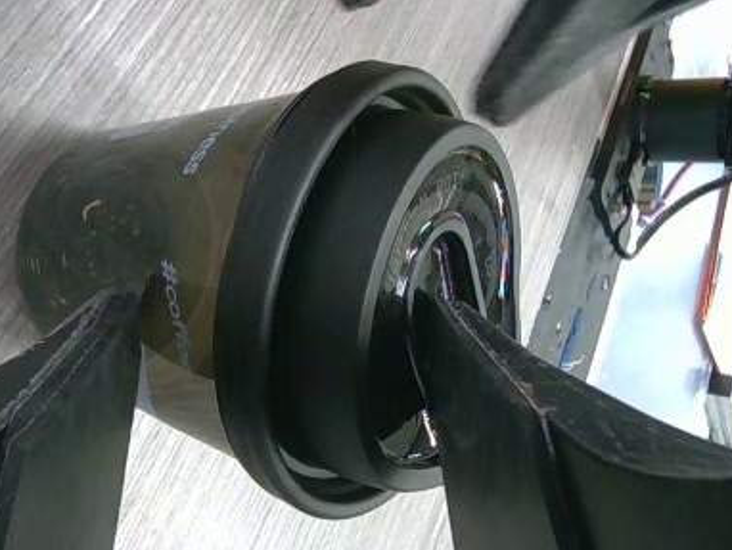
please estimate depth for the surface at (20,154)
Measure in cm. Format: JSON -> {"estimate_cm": 18.1}
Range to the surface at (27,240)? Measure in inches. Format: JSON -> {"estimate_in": 7.1}
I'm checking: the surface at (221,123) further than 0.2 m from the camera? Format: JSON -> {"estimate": false}
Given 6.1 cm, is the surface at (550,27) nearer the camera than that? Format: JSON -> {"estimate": false}
